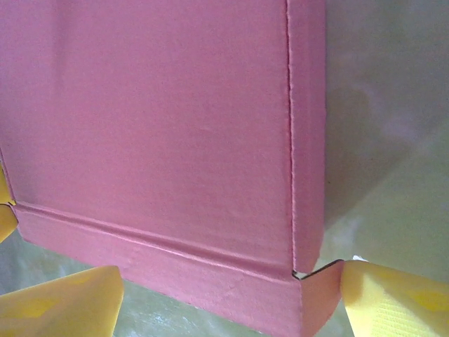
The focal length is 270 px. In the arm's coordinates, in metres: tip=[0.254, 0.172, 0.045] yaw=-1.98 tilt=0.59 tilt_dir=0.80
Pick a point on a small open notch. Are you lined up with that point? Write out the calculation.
Small open notch: pixel (302, 274)
Where the gripper would land: (237, 270)
Gap right in the picture ≈ 0.022 m
Gap up in the picture ≈ 0.003 m
Picture right, in the arm's axes = (cos(yaw), sin(yaw)) = (cos(-1.98), sin(-1.98)) = (-0.398, -0.917)
Picture up, in the arm's axes = (-sin(yaw), cos(yaw)) = (0.917, -0.398)
Move = gap right · picture right + gap up · picture up = 0.022 · (-0.398, -0.917) + 0.003 · (0.917, -0.398) = (-0.006, -0.021) m
Goal = tip + move = (0.254, 0.172) + (-0.006, -0.021) = (0.248, 0.151) m
Distance to move = √((-0.006)² + (-0.021)²) = 0.022 m
Lined up (within 0.02 m)? 0.022 ≥ 0.02, so no
